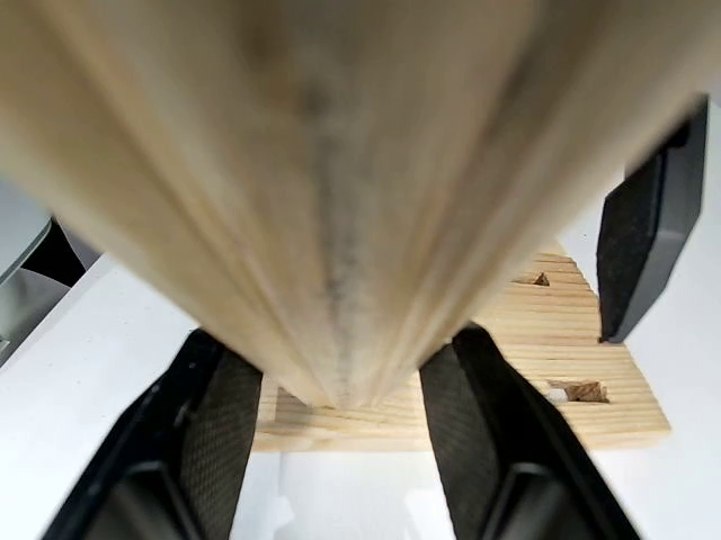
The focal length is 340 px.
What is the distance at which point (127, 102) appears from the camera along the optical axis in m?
0.04

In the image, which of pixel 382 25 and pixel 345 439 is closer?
pixel 382 25

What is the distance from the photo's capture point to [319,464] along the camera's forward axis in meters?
0.17

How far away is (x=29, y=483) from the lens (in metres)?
0.15

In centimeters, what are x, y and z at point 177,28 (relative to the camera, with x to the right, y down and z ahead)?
(-1.9, -2.8, 3.7)

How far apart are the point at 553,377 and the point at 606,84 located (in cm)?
17.6

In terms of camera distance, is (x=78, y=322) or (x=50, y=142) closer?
(x=50, y=142)

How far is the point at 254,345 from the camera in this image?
71mm

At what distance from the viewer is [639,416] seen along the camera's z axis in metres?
0.17

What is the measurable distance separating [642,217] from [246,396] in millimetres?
109

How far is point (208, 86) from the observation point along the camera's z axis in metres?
0.04

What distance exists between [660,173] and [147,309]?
0.808ft

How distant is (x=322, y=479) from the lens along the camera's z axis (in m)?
0.17

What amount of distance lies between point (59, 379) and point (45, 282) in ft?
0.23

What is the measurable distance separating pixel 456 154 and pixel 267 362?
5.8cm

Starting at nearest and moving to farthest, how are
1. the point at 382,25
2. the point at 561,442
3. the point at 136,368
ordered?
the point at 382,25, the point at 561,442, the point at 136,368

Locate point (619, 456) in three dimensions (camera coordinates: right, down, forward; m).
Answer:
(0.146, 0.092, 0.187)

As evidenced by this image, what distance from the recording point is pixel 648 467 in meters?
0.18

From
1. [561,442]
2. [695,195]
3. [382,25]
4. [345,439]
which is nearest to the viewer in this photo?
[382,25]

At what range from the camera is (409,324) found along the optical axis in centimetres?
6.6

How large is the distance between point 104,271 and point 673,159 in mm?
285

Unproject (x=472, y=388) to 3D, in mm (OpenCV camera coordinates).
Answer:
(22, 18, 63)
